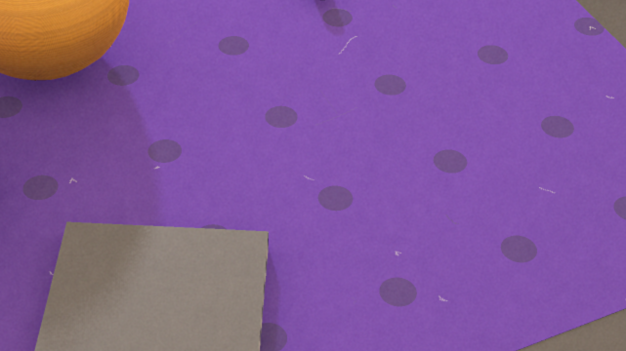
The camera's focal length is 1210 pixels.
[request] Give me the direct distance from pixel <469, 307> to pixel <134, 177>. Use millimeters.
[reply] 126 millimetres
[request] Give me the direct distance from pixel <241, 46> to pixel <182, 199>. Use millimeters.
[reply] 87 millimetres
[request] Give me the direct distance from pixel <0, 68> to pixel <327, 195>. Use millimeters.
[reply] 129 millimetres
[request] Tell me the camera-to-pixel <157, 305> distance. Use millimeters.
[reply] 379 millimetres
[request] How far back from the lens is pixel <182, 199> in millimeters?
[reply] 422 millimetres
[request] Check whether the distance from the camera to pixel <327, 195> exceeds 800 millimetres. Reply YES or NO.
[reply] NO
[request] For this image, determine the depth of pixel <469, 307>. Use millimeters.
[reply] 392 millimetres
